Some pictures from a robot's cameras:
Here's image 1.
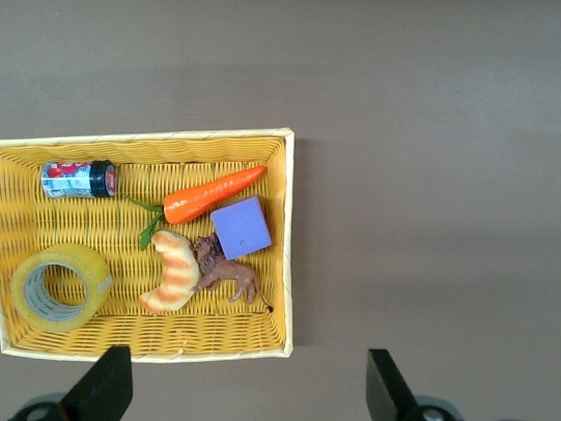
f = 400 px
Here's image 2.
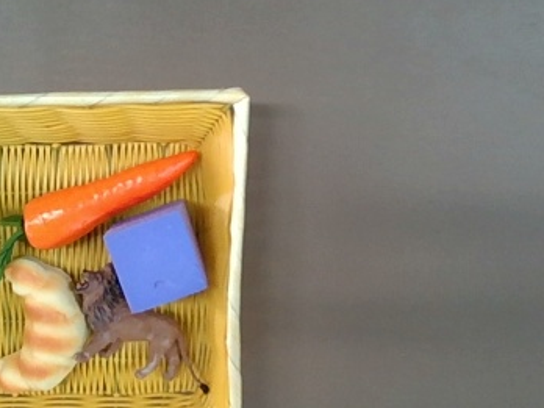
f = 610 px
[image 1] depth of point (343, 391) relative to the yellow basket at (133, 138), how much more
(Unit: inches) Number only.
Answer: 5.1
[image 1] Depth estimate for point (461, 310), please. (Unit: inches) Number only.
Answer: 22.5
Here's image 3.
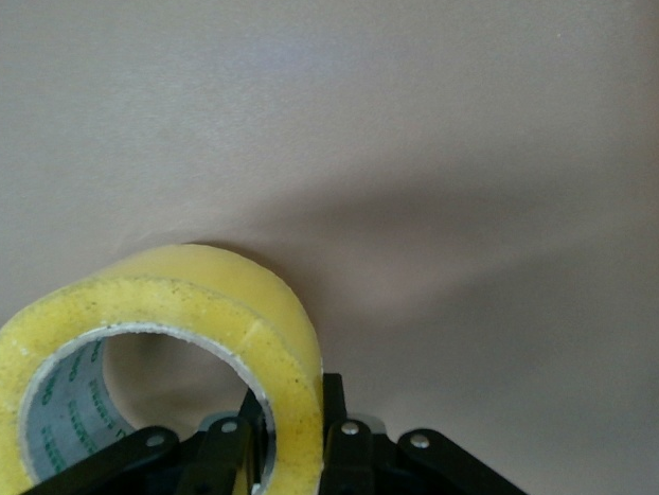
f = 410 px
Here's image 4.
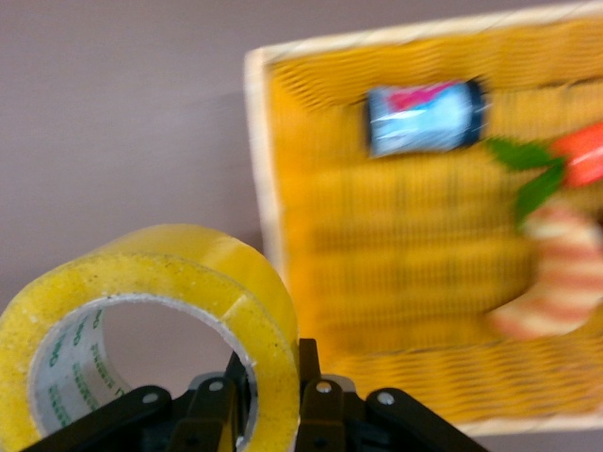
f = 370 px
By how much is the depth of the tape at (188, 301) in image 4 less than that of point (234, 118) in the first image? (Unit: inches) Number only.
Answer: 16.3
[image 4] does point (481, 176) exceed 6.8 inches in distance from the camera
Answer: yes
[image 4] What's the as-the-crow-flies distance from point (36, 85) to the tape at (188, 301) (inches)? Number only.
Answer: 11.4
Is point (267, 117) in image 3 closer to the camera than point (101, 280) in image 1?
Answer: yes
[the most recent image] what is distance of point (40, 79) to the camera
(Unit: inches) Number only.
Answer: 11.7
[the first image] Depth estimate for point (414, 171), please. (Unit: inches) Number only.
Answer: 21.5
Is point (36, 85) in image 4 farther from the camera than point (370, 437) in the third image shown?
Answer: yes
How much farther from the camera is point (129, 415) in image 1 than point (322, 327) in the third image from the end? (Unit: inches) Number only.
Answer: 3.3
